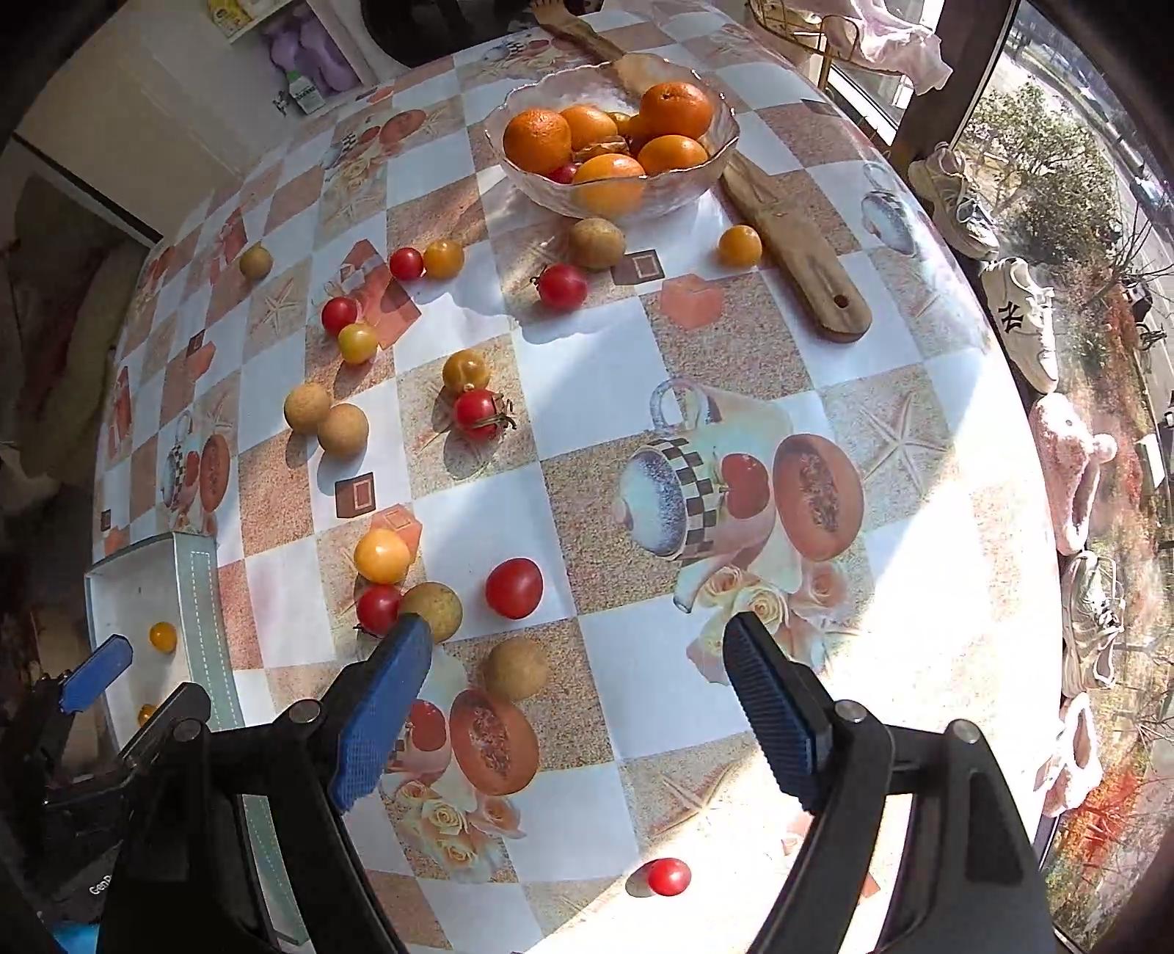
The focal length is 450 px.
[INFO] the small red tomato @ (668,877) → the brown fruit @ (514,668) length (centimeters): 11.9
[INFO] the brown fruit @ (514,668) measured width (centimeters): 2.4
